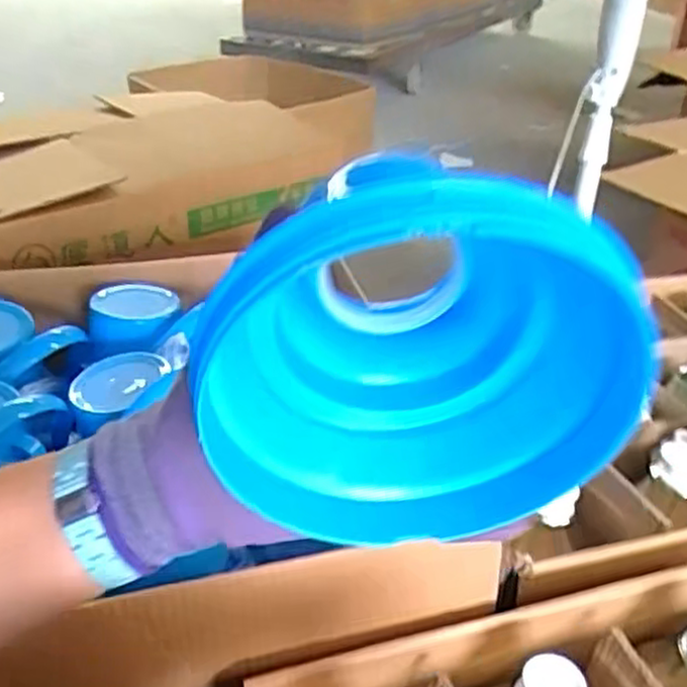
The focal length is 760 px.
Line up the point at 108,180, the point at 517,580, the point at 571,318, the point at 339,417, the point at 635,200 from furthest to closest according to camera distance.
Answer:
the point at 635,200, the point at 108,180, the point at 517,580, the point at 339,417, the point at 571,318

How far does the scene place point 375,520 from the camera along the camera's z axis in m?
0.305

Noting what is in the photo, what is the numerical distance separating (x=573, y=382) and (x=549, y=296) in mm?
36

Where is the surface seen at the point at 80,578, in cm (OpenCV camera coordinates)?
(-10.8, 9.6, 30.7)

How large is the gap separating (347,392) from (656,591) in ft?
1.477

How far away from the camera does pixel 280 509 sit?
0.934 ft

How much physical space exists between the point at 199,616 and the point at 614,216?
139.5 cm

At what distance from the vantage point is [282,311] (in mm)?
293

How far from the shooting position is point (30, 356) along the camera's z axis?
81.8cm

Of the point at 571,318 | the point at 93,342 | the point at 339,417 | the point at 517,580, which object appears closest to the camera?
the point at 571,318

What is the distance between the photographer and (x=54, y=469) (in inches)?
12.48

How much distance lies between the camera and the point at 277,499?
284 mm

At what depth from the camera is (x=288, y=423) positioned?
29.7cm

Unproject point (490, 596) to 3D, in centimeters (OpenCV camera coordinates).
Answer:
(11.5, 19.8, 58.7)

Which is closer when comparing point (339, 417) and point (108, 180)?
point (339, 417)

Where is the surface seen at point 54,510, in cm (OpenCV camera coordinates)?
(-11.9, 6.9, 30.8)

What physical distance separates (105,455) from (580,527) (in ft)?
1.998

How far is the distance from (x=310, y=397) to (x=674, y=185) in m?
1.465

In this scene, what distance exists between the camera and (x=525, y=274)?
0.920 ft

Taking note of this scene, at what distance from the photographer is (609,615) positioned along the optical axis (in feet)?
2.035

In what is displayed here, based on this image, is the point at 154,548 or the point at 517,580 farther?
the point at 517,580

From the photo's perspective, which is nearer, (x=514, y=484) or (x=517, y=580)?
(x=514, y=484)

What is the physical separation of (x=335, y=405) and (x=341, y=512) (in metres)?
0.044
